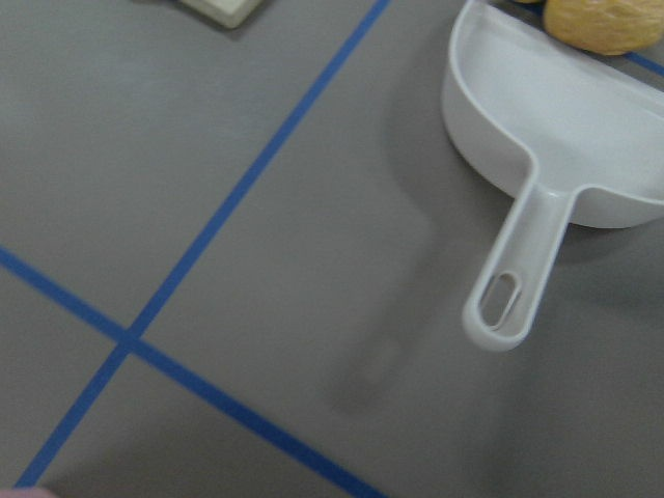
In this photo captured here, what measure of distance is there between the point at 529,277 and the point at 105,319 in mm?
268

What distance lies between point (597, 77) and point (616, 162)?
0.259 ft

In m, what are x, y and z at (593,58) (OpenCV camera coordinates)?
(0.218, -0.161, 0.401)

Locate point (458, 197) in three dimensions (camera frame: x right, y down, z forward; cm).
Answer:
(9.3, -4.0, 35.6)

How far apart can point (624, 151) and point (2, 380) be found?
466 mm

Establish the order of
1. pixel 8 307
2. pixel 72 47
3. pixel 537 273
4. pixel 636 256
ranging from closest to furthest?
pixel 537 273 → pixel 8 307 → pixel 636 256 → pixel 72 47

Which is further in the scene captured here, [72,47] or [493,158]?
[72,47]

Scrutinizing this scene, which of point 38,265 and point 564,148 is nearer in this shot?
point 38,265

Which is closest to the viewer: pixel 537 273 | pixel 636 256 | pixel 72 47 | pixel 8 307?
pixel 537 273

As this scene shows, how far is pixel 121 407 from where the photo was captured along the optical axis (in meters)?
0.30

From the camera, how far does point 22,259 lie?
327 millimetres

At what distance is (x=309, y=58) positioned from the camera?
39.2 cm

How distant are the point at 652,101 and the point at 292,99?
29.0cm

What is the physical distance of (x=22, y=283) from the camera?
32.1 cm

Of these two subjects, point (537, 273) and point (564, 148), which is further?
point (564, 148)

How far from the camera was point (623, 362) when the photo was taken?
320mm

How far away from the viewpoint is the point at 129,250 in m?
0.33

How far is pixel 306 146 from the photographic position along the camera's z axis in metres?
0.36

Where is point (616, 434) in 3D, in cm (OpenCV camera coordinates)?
(18.0, 11.6, 30.4)

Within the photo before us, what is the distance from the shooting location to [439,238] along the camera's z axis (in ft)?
1.13

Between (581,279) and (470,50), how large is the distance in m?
0.20

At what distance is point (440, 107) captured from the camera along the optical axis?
1.251 ft

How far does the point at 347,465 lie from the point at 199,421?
0.09 metres
